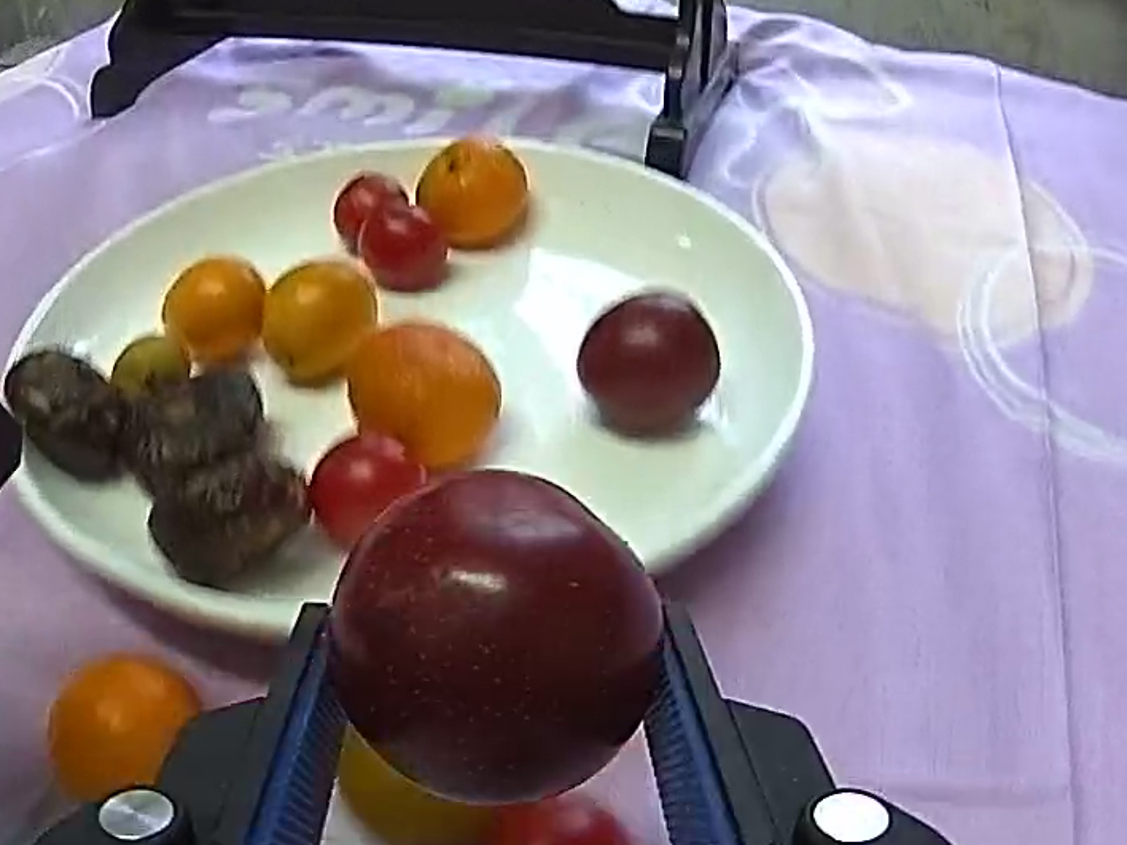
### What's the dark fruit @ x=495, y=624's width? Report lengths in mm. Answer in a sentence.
The breadth of the dark fruit @ x=495, y=624 is about 37mm.

